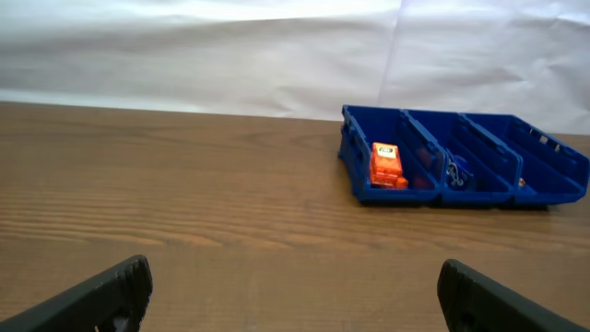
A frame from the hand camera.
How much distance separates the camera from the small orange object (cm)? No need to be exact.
41 centimeters

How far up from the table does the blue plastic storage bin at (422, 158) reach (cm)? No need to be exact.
8 centimeters

